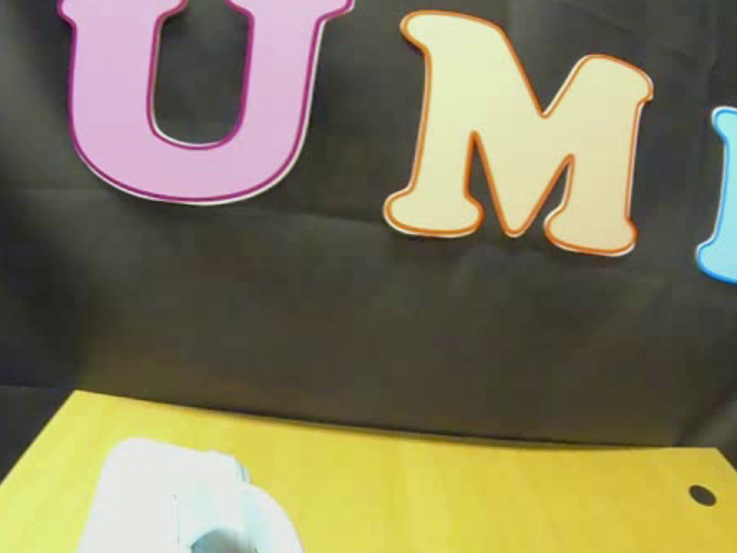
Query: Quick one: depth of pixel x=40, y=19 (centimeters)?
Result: The depth of pixel x=40, y=19 is 46.7 cm.
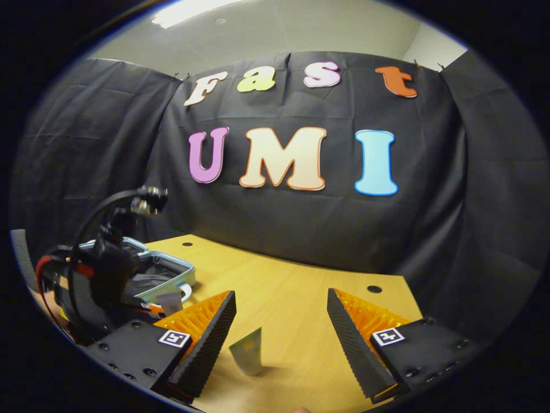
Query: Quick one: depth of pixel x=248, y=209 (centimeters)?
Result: The depth of pixel x=248, y=209 is 81.2 cm.
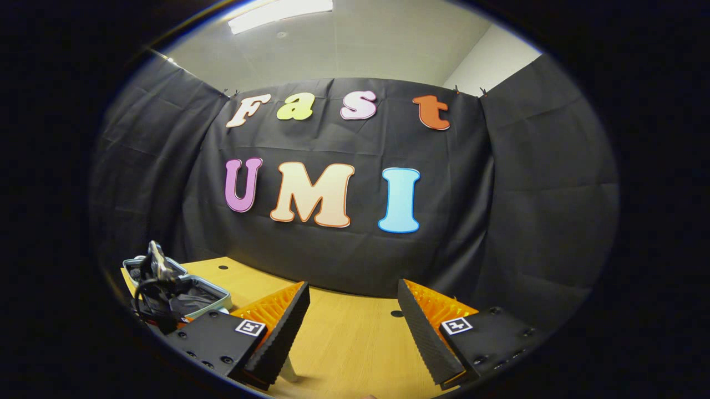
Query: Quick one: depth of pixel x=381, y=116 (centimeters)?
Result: The depth of pixel x=381, y=116 is 78.7 cm.
